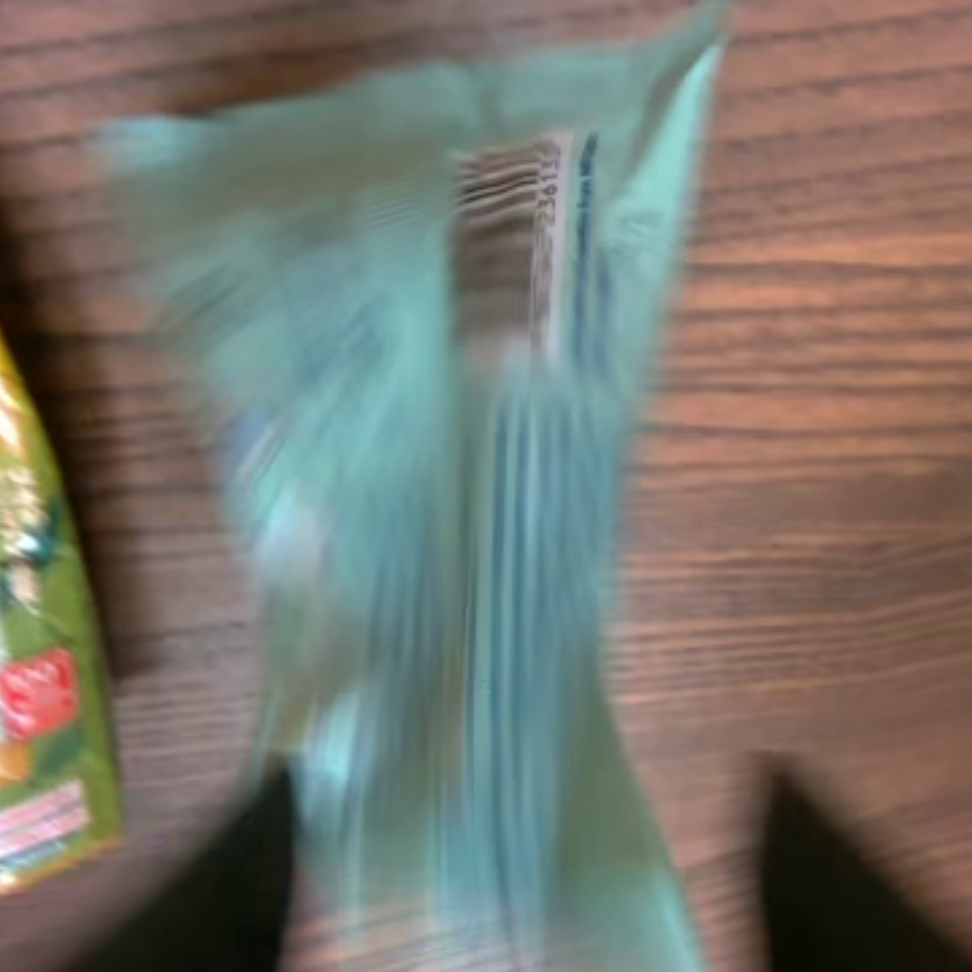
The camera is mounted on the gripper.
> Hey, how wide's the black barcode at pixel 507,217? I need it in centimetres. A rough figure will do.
2 cm
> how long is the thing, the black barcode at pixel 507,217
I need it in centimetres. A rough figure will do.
4 cm
